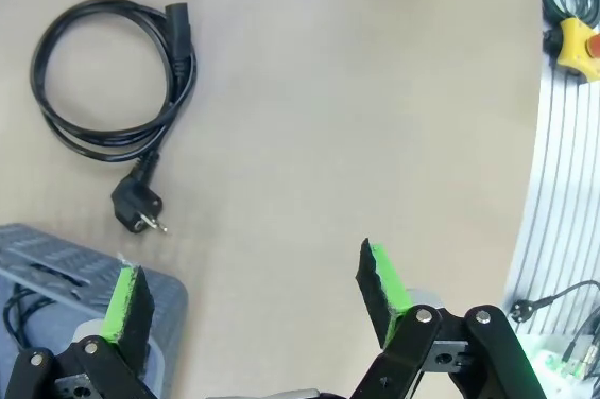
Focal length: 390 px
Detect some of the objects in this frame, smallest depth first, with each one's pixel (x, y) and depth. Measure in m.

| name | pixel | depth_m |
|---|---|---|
| black power cable | [17, 333] | 0.317 |
| black power cable | [521, 311] | 0.433 |

